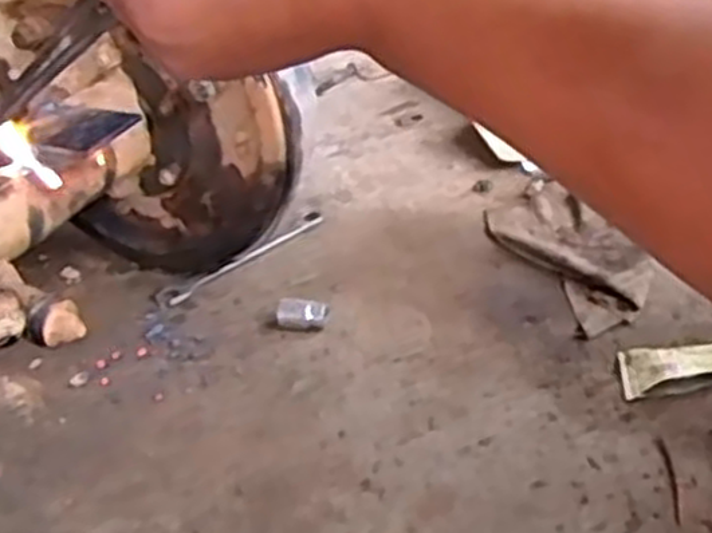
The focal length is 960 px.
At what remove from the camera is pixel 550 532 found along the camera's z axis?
0.602m

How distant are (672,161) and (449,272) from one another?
60.0 centimetres

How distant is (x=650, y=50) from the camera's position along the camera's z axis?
0.908 ft

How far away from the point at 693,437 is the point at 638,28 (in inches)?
17.77

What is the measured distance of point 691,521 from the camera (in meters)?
0.603

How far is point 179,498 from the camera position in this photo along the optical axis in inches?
25.49

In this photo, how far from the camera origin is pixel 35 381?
0.764m

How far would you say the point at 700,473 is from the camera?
0.637m

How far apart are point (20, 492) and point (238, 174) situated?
11.69 inches

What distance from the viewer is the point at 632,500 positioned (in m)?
0.621

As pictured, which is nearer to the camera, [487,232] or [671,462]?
[671,462]

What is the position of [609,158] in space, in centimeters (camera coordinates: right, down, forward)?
(7.2, -3.1, 27.6)

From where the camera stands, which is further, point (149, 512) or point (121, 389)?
point (121, 389)

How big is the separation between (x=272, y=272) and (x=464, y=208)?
0.209 metres

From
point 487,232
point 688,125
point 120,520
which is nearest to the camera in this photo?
point 688,125

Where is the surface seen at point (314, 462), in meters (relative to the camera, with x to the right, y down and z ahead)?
(-0.029, 0.136, 0.666)

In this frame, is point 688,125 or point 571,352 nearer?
point 688,125

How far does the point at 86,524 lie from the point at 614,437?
36.3 cm

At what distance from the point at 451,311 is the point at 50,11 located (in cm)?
41.2

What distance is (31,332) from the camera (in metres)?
0.633

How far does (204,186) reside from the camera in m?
0.815

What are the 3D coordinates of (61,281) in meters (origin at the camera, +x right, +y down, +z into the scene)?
(-0.272, 0.014, 0.881)

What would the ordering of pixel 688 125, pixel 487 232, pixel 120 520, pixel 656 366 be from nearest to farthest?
pixel 688 125 → pixel 120 520 → pixel 656 366 → pixel 487 232
